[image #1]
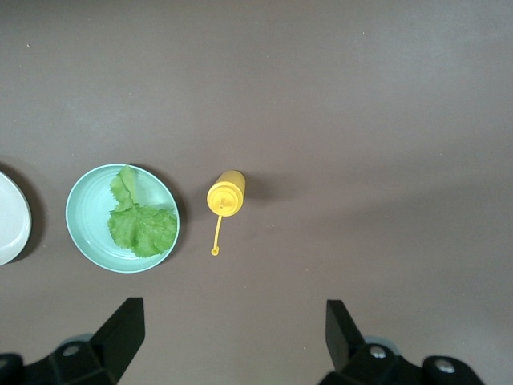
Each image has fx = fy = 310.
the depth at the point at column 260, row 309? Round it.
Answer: roughly 60 cm
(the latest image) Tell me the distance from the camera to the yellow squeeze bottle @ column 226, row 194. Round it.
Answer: roughly 41 cm
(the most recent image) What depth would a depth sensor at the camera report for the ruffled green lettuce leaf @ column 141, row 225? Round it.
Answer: roughly 55 cm
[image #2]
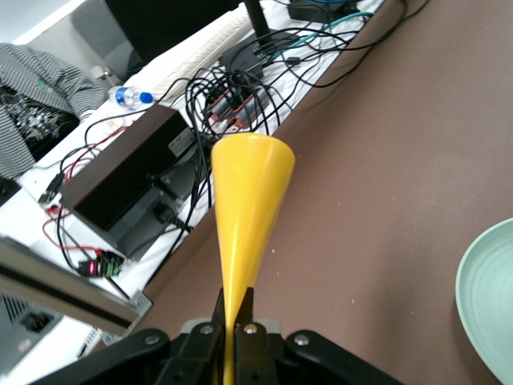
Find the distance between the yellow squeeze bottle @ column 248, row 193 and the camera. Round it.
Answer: roughly 14 cm
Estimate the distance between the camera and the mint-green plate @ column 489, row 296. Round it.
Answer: roughly 30 cm
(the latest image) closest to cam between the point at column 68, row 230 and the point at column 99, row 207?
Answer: the point at column 99, row 207
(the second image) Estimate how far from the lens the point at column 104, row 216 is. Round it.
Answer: roughly 49 cm
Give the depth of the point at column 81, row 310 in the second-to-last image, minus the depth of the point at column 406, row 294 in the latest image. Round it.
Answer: 27 cm
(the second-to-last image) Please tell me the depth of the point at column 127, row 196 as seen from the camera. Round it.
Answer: roughly 54 cm
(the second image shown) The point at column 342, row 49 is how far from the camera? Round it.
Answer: roughly 69 cm
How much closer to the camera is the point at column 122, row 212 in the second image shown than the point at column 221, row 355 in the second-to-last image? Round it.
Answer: 11 cm
